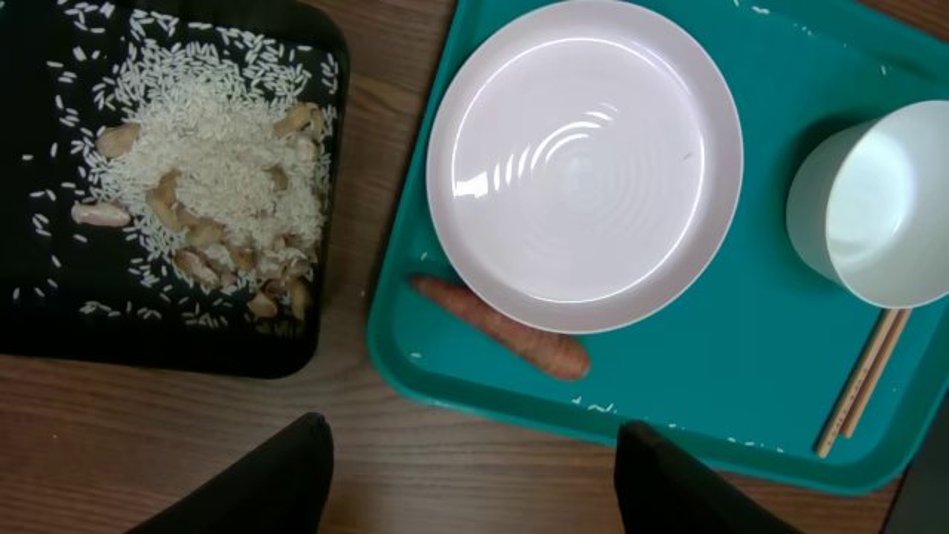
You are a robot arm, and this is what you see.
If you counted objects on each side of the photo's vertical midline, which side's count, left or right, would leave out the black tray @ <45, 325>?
right
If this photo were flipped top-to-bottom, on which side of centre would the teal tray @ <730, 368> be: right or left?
right
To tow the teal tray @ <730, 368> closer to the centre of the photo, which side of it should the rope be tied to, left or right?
left
